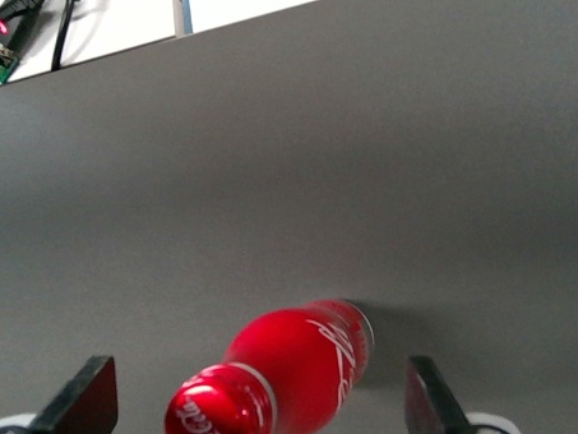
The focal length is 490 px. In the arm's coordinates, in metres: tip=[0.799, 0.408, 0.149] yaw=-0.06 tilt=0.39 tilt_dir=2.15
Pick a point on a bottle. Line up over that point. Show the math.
Bottle: pixel (281, 384)
Where the gripper would land: (255, 364)
Gap right in the picture ≈ 0.007 m
Gap up in the picture ≈ -0.006 m
Picture right, in the arm's axes = (cos(yaw), sin(yaw)) = (cos(-0.06), sin(-0.06)) = (0.998, -0.060)
Picture up, in the arm's axes = (-sin(yaw), cos(yaw)) = (0.060, 0.998)
Move = gap right × picture right + gap up × picture up = 0.007 × (0.998, -0.060) + (-0.006) × (0.060, 0.998) = (0.007, -0.006) m
New position = tip + move = (0.799, 0.408) + (0.007, -0.006) = (0.806, 0.402) m
Length of the move = √(0.007² + (-0.006)²) = 0.009 m
Already lined up (within 0.02 m)? 0.009 < 0.02, so yes
